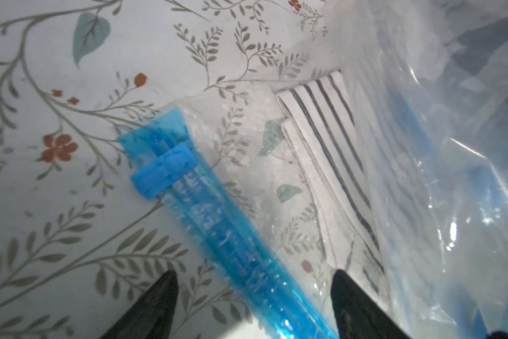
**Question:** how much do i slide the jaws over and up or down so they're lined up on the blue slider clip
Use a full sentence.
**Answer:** The end effector points straight at the blue slider clip after shifting 4.5 centimeters to the left and 4.1 centimeters up.

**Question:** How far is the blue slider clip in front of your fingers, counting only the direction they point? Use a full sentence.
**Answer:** Counting only the direction the gripper points, the blue slider clip is ahead of the jaw tips by 2.8 centimeters.

